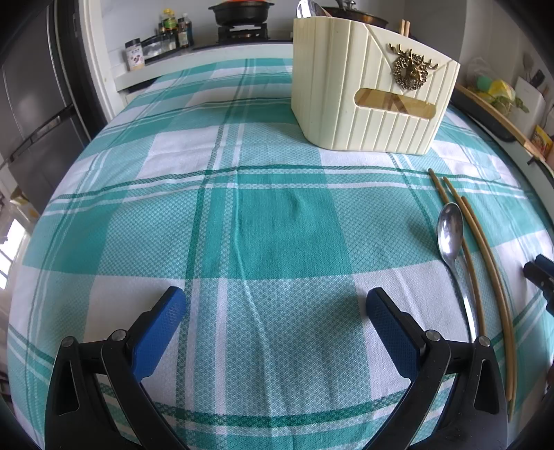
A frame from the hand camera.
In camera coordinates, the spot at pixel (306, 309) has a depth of 4.2 inches.
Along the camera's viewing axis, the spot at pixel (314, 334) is 3.9 inches out.
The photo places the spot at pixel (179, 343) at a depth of 3.7 inches.
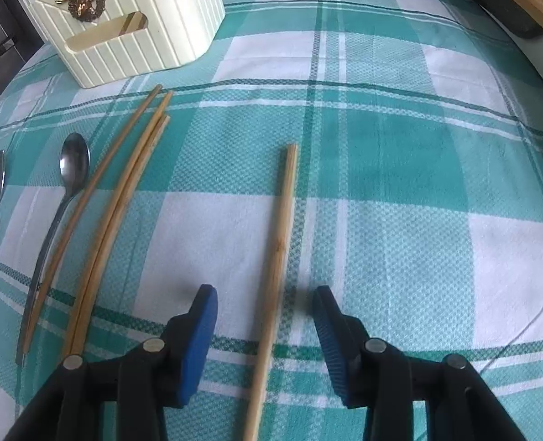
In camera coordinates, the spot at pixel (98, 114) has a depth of 8.1 inches.
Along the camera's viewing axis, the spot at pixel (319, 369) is 4.4 inches out.
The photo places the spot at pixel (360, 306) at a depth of 4.8 inches.
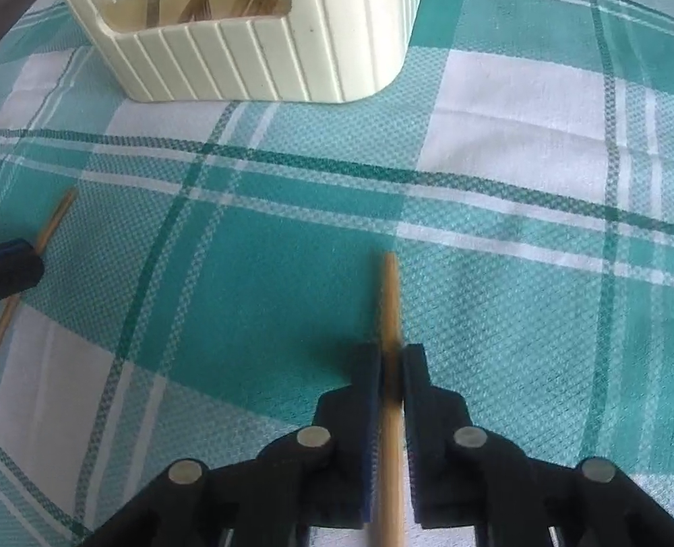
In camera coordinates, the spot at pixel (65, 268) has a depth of 6.6 inches.
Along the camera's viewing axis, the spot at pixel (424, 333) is 5.2 inches out.
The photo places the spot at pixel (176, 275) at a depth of 6.1 inches.
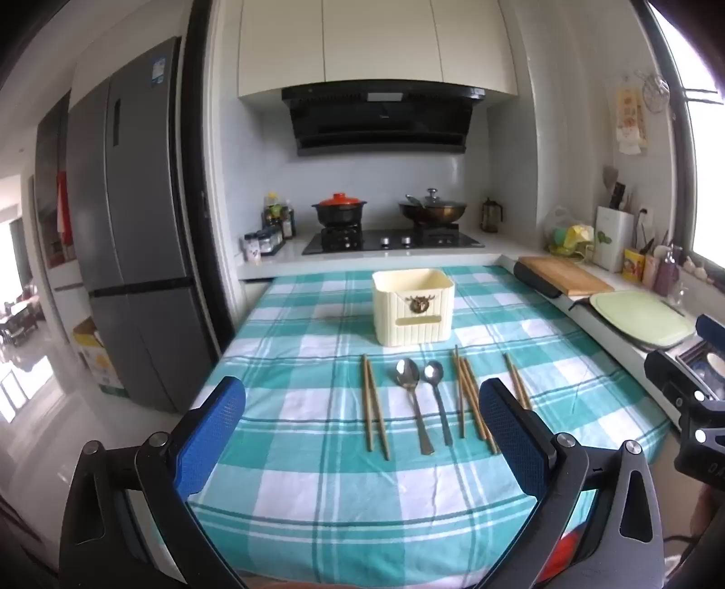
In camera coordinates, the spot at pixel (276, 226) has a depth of 50.0 inches.
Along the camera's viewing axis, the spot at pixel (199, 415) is 3.1 inches out.
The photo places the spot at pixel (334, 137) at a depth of 48.4 inches.
